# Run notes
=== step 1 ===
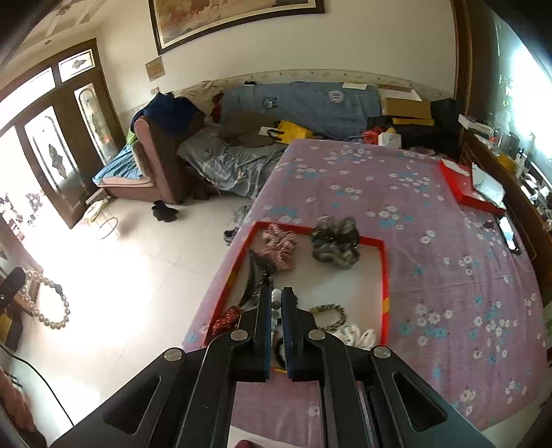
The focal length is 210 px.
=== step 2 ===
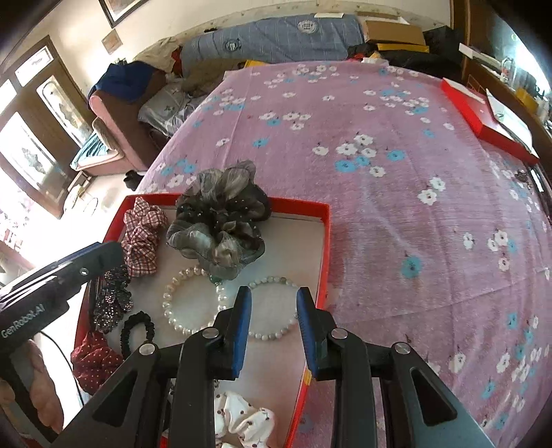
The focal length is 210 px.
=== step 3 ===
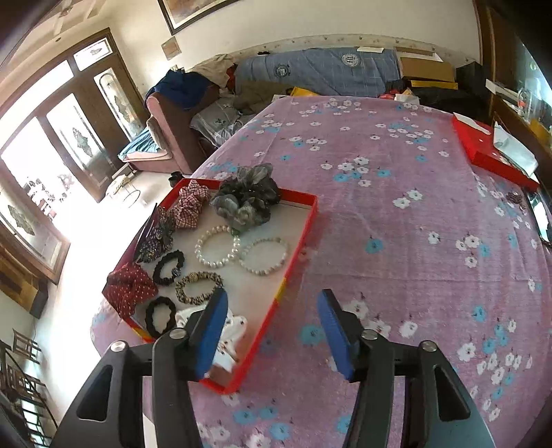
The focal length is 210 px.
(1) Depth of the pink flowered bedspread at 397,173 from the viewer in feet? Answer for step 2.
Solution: 0.7 ft
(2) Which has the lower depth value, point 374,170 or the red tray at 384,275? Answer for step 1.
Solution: the red tray at 384,275
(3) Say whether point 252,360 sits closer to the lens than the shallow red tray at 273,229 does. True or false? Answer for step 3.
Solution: true
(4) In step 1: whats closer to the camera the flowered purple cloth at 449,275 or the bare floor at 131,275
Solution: the flowered purple cloth
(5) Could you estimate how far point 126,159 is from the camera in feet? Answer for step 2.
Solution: 4.8 ft
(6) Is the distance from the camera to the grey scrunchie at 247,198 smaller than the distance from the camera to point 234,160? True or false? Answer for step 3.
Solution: true
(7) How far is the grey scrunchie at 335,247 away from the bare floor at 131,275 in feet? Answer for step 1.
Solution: 5.4 ft
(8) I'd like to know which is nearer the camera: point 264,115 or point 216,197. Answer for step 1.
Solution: point 264,115
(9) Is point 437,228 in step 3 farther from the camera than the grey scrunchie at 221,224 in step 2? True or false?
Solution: true
